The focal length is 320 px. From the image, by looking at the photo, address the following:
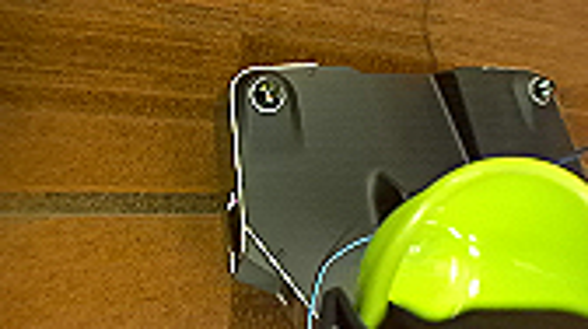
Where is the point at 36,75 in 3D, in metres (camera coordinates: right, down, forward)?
(-0.545, -0.190, 0.672)

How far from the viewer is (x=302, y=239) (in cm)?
41.4

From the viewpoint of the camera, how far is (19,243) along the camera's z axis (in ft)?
2.029

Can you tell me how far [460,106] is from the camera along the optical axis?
0.577 m

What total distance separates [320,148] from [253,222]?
0.150 meters

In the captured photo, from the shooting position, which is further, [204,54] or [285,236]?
[204,54]

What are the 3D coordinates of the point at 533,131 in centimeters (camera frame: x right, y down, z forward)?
(44.4, -6.2, 58.7)

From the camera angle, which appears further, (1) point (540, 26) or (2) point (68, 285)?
(1) point (540, 26)

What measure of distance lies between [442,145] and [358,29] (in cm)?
49.1

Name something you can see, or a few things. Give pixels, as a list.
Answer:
- yellow-green bowl (477, 246)

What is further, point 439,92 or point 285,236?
point 439,92

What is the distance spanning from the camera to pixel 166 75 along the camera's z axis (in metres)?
0.736

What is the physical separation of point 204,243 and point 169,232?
0.253 ft

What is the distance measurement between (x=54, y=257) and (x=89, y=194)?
0.136 meters

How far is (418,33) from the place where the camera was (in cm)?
94.2

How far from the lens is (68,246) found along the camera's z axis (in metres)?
0.637

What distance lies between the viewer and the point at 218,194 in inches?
28.23

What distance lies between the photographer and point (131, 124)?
0.700 meters
